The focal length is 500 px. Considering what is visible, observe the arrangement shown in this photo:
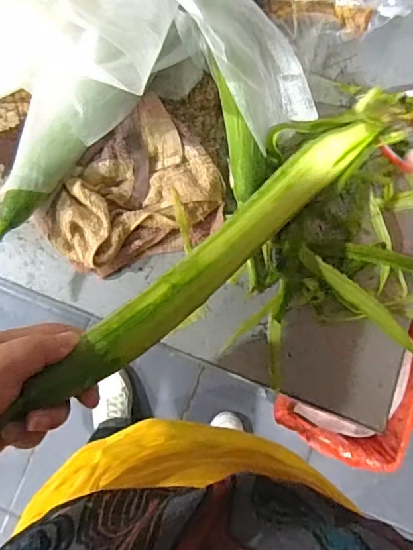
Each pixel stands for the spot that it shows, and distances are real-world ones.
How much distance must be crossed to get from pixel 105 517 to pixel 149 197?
0.900 ft

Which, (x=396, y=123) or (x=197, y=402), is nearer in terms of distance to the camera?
(x=396, y=123)

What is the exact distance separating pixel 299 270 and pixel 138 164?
7.05 inches

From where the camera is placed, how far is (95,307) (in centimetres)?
46.9

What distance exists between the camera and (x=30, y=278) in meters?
0.467

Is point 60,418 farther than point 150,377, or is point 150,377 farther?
point 150,377

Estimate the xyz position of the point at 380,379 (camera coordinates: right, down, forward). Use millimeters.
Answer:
(150, 88, 456)

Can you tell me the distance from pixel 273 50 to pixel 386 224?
197 mm

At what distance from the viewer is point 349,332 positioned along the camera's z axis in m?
0.463

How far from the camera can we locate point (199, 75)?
0.498 m

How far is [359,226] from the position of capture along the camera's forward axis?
485 millimetres

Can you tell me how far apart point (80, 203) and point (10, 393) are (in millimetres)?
194

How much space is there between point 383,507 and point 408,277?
2.980 ft

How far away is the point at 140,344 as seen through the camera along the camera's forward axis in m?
0.347

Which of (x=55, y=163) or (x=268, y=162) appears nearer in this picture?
(x=55, y=163)

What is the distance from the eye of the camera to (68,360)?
32.7 centimetres

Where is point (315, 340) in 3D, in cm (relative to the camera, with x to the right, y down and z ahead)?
(9.7, 5.6, 46.3)

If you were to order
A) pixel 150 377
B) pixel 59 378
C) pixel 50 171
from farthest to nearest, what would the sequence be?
pixel 150 377 → pixel 50 171 → pixel 59 378

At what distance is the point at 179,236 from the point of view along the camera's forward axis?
18.82 inches

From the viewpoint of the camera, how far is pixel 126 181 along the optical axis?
0.462m

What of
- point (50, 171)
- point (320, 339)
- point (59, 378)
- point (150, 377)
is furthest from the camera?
point (150, 377)

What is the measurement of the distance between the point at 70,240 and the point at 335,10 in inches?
13.89

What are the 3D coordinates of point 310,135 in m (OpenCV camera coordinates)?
(0.103, -0.140, 0.489)
